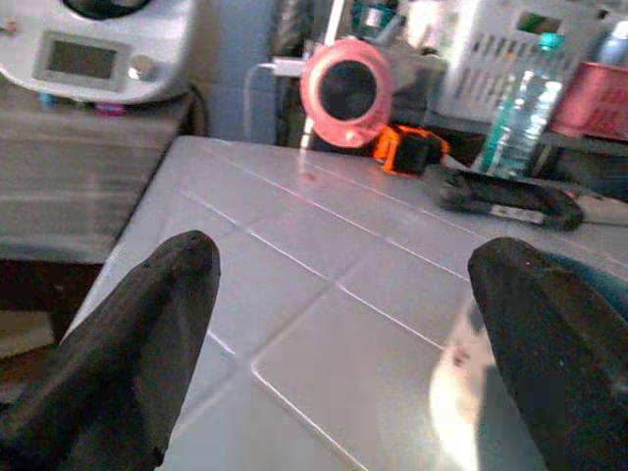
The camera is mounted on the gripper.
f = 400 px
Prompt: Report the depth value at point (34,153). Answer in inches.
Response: 16.9in

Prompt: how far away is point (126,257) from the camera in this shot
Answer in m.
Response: 0.291m

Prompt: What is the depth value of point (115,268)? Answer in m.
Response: 0.278m

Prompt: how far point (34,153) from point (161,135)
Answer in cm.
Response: 16.3cm

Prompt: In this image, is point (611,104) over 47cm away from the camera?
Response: yes

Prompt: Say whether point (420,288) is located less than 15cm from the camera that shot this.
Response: no

